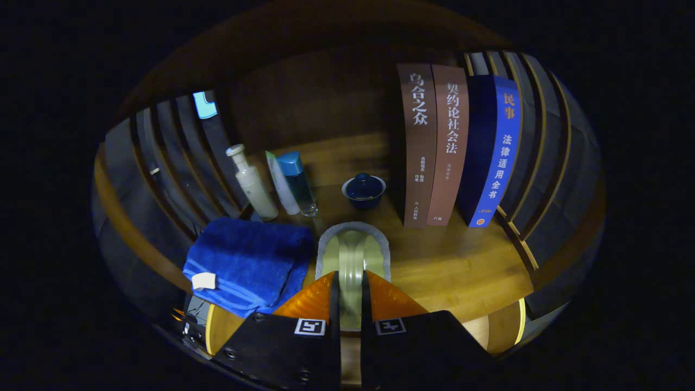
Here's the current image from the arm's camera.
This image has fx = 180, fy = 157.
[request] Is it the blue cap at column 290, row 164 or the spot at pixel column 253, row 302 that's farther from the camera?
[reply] the blue cap at column 290, row 164
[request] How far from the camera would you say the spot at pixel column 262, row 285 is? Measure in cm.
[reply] approximately 15.9 cm
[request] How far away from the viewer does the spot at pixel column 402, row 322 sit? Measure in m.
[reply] approximately 0.060 m
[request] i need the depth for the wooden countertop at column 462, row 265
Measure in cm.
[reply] approximately 19.5 cm
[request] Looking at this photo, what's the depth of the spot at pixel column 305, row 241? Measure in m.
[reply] approximately 0.239 m
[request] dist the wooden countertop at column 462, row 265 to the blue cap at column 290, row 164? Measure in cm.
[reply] approximately 30.1 cm
